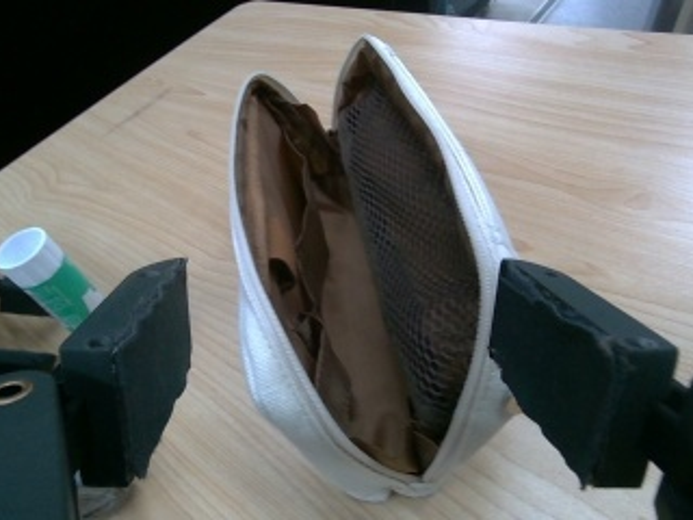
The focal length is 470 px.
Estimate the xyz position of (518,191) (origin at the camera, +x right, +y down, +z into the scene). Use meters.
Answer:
(0.106, -0.043, 0.303)

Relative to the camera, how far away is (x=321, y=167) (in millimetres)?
319

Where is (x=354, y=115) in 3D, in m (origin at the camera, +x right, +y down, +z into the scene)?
(0.004, -0.082, 0.268)

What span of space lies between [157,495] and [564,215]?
264 mm

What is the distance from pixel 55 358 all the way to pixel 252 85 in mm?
178

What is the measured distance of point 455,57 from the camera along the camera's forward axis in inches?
16.63

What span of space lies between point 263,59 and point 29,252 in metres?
0.357

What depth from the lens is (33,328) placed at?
0.972 ft

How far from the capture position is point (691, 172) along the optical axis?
29.0cm

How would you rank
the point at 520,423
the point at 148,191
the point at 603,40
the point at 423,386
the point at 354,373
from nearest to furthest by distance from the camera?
the point at 423,386 → the point at 520,423 → the point at 354,373 → the point at 148,191 → the point at 603,40

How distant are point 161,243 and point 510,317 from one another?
0.942 ft

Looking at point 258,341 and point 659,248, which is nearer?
point 258,341

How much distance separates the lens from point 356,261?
0.281 m

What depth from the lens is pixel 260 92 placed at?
0.852 ft

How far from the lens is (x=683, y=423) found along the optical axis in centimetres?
6.6

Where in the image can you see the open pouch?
(364, 269)

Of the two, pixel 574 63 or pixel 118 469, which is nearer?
pixel 118 469

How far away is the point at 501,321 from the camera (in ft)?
0.318
